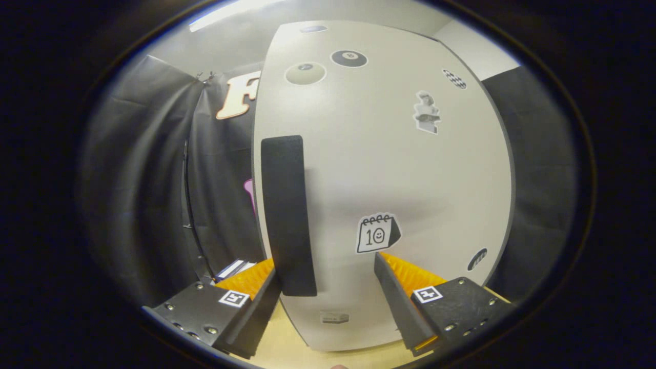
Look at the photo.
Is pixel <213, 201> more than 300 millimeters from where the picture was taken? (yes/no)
Yes
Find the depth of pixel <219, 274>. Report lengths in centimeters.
36.7 centimeters
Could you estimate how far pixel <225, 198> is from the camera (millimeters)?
614 millimeters
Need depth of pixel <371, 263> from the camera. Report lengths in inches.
5.8 inches
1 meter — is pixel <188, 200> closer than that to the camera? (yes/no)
Yes
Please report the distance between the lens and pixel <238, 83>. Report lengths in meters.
0.576 meters
